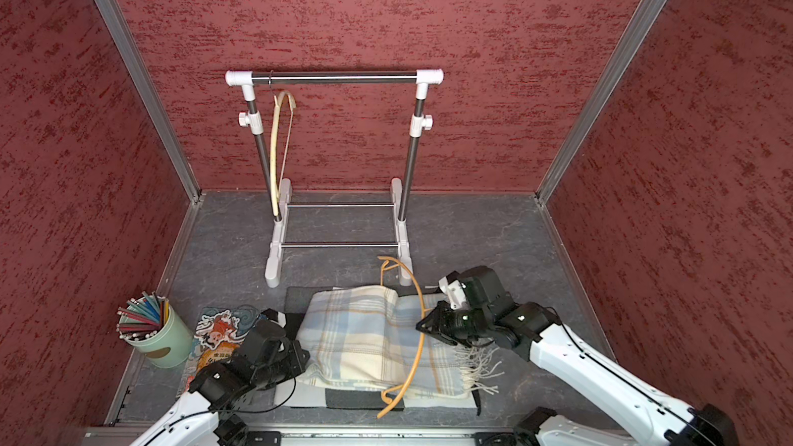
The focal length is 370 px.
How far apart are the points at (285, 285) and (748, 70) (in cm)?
103.6
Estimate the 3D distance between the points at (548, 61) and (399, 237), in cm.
59.3
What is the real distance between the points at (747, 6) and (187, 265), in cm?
132.8
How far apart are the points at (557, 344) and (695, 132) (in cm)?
55.6
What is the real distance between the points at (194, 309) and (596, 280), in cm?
109.7
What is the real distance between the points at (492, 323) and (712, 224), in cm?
47.9
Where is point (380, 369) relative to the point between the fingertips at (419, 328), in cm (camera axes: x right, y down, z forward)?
-8.6, 8.3, -1.5
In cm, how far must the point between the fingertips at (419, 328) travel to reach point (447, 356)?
12.6
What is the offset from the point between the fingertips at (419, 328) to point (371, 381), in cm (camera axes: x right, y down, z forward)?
-10.7, 10.2, -3.1
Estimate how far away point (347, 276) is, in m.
1.031
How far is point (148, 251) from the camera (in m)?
1.012
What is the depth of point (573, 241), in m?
1.120
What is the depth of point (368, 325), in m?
0.869
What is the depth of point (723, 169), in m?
0.666
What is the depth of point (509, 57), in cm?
91.1
